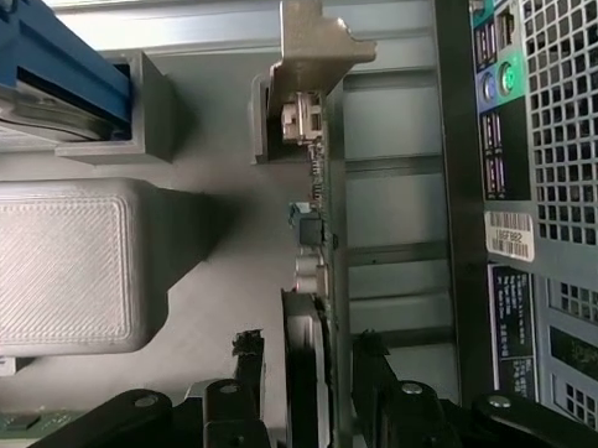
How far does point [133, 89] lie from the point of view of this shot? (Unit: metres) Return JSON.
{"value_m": 0.172}
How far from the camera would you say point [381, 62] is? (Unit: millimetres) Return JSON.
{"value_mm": 221}
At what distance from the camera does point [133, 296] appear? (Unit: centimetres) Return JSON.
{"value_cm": 7.7}
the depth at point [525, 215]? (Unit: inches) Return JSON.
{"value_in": 7.0}
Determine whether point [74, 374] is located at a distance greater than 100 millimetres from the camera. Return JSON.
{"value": true}
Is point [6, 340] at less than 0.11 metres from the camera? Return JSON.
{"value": true}
